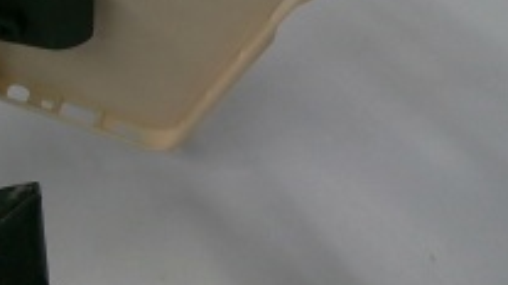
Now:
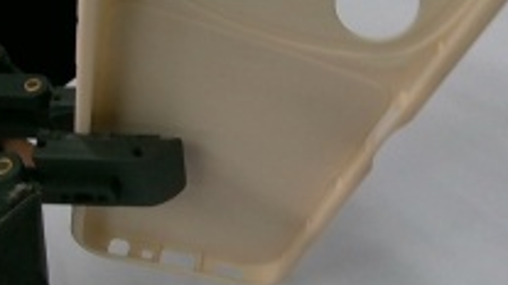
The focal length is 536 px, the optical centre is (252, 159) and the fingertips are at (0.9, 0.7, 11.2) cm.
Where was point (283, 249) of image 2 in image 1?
[181, 116]
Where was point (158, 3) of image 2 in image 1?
out of view
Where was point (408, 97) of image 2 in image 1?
out of view
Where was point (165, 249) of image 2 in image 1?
[66, 102]
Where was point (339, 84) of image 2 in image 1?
out of view
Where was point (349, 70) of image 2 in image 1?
out of view
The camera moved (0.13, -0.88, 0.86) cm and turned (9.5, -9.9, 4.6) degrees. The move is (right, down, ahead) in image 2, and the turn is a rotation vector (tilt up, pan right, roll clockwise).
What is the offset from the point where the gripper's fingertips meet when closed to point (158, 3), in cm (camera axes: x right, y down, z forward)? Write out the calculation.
In image 1: out of view, so can't triangulate
Depth ≈ 12.6 cm
Right of the camera = (x - centre x) · depth / focal length = (158 - 252) · 12.6 / 536 = -2.2 cm
Down from the camera = (y - centre y) · depth / focal length = (3 - 159) · 12.6 / 536 = -3.7 cm
From the fingertips = (right, down, depth) - fingertips = (-2.2, -3.7, 12.6) - (0.9, 0.7, 11.2) = (-3.1, -4.4, 1.4) cm
Between the fingers? no
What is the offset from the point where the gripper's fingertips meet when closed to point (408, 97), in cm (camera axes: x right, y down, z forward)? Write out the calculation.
In image 1: out of view, so can't triangulate
Depth ≈ 13.8 cm
Right of the camera = (x - centre x) · depth / focal length = (408 - 252) · 13.8 / 536 = 4.0 cm
Down from the camera = (y - centre y) · depth / focal length = (97 - 159) · 13.8 / 536 = -1.6 cm
From the fingertips = (right, down, depth) - fingertips = (4.0, -1.6, 13.8) - (0.9, 0.7, 11.2) = (3.1, -2.3, 2.6) cm
Between the fingers? no
